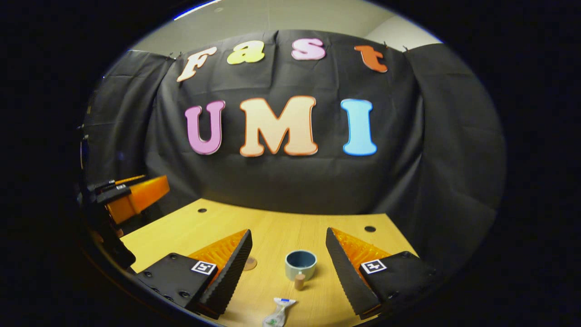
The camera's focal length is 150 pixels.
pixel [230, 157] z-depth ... 665 mm
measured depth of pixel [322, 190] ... 678 mm
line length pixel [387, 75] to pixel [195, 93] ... 990 mm
